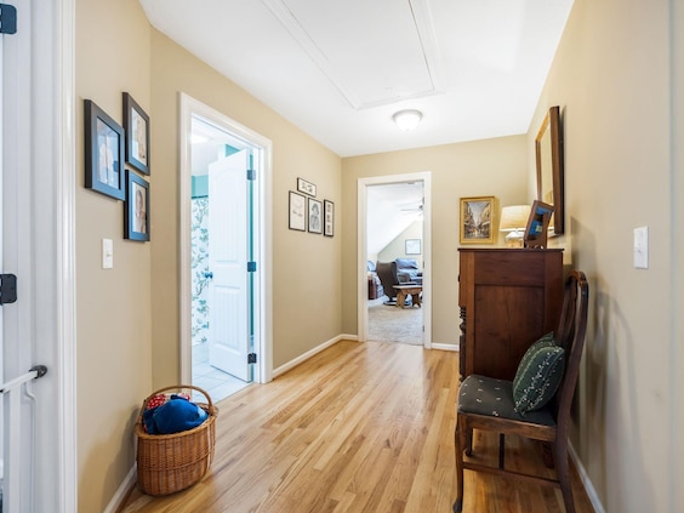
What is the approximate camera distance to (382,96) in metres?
2.63

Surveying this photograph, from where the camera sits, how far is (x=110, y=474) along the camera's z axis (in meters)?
1.40

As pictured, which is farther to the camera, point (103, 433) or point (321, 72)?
point (321, 72)

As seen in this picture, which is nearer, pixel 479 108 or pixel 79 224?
pixel 79 224

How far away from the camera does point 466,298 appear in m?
1.75

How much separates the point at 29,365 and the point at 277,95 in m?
2.42

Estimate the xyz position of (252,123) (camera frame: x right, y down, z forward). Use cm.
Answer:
(-75, -115, 266)

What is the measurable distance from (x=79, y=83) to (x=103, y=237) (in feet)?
1.99

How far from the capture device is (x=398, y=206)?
24.5 ft

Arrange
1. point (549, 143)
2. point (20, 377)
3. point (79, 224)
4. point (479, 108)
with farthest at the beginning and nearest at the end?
1. point (479, 108)
2. point (549, 143)
3. point (79, 224)
4. point (20, 377)

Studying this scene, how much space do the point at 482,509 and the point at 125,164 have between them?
233 cm

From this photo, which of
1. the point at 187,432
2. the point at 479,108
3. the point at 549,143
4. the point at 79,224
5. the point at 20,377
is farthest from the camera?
the point at 479,108

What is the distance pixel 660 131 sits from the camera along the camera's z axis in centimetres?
83

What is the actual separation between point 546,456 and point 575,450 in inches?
7.1

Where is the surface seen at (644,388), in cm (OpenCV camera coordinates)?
(98, 43, 92)

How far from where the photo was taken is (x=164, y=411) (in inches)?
61.0

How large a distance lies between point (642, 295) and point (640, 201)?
31cm

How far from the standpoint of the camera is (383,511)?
1.34 metres

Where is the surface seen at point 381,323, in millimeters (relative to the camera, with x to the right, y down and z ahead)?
(699, 1152, 5193)

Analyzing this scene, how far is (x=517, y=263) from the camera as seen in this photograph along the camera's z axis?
1.62 metres

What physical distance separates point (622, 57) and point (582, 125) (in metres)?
0.46

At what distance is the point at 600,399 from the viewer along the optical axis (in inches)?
49.8

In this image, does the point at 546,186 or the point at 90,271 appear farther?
the point at 546,186
